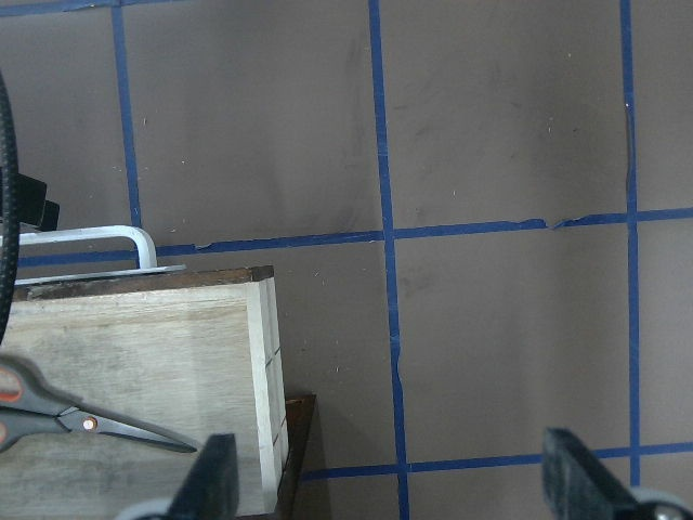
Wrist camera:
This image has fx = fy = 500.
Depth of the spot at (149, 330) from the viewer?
37.5 cm

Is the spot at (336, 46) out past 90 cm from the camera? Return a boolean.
False

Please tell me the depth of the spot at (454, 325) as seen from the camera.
49.5 cm

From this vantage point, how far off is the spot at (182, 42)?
46.8 cm

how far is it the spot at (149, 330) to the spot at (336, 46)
30.3 cm

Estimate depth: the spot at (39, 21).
46.5 cm

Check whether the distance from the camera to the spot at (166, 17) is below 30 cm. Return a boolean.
False

